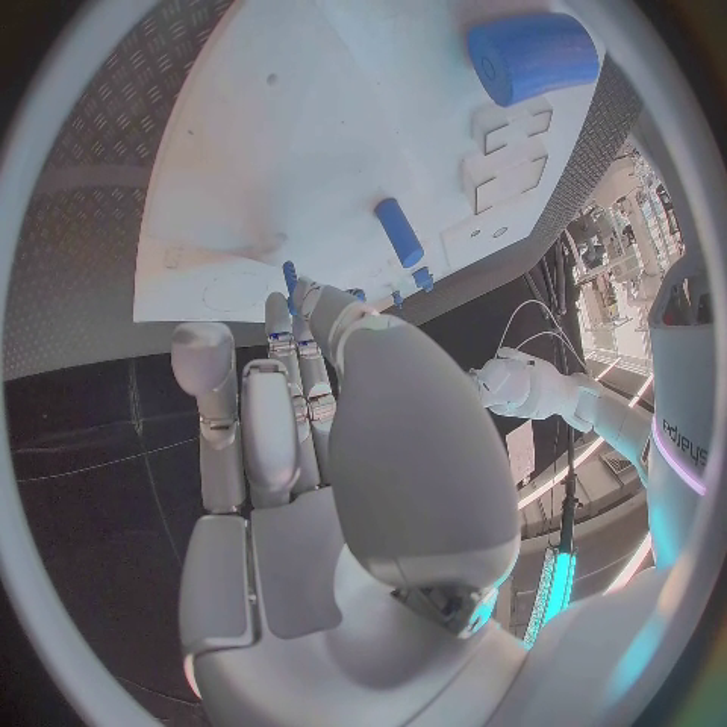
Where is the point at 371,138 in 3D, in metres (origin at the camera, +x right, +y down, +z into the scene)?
(0.008, -0.094, 0.082)

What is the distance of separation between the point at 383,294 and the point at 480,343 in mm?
605

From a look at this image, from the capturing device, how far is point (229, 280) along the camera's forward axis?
5.83 inches

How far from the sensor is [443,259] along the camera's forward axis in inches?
10.16

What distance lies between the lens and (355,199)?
0.121 meters

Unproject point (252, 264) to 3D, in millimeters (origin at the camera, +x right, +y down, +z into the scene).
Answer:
(-83, -63, 143)

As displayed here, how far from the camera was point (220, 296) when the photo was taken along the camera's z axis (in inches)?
6.33

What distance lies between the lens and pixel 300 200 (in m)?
0.107

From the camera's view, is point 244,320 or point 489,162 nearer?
point 489,162

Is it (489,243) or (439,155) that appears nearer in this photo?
(439,155)

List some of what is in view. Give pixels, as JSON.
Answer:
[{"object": "small blue peg", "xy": [290, 279]}]

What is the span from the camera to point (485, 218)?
0.178 m

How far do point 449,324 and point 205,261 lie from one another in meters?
0.829

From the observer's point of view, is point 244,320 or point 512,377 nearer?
point 244,320

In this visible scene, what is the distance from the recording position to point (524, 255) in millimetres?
353

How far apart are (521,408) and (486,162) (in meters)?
0.367

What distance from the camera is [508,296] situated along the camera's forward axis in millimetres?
635

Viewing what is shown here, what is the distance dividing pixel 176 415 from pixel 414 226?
80.4 cm
